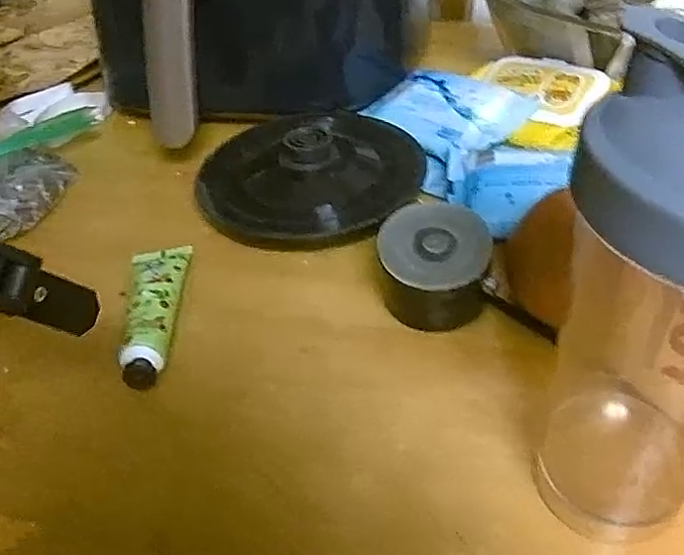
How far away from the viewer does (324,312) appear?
0.344 metres

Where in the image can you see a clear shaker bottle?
[683, 312]

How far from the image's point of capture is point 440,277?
1.028ft

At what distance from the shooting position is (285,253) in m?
0.382

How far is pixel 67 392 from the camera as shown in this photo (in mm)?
335

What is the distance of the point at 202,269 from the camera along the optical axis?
0.385 meters

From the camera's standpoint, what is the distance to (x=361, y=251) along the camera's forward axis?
37.5 cm

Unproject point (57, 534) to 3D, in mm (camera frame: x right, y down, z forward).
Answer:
(-120, 100, 277)

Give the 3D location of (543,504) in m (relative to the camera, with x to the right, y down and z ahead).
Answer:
(0.073, 0.081, 0.252)

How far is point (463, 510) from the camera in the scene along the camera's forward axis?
0.837ft

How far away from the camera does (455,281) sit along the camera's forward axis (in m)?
0.311
